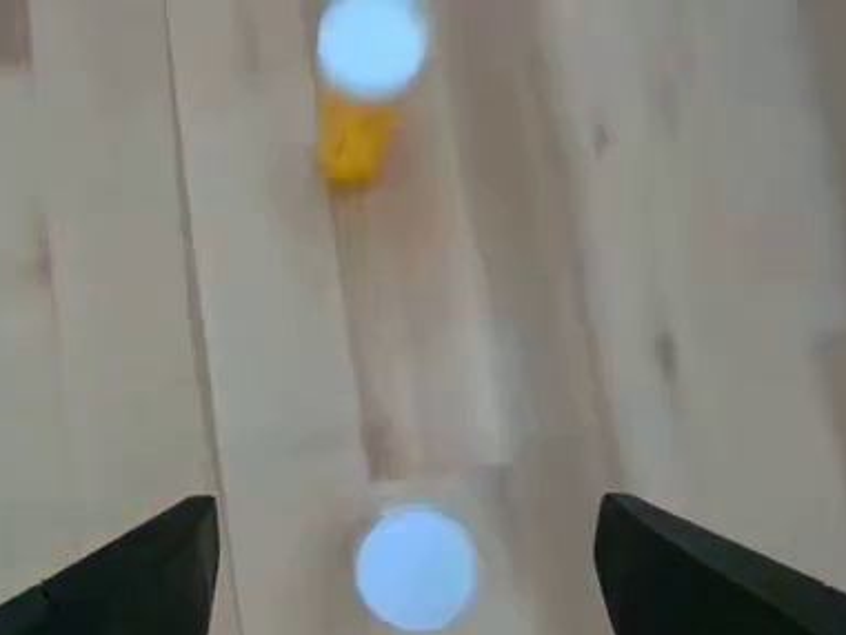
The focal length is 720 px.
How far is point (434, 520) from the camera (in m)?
0.16
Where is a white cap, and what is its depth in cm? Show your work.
Position in the image: (371, 43)
Endpoints: (318, 51), (425, 51)
Size in the image = 425 - 318 = 107 px
Real size: about 2.6 cm
Distance = focal length * real size / size in the image = 720 * 2.6 / 107 = 17.5 cm
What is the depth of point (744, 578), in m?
0.08
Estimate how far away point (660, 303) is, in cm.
23.4
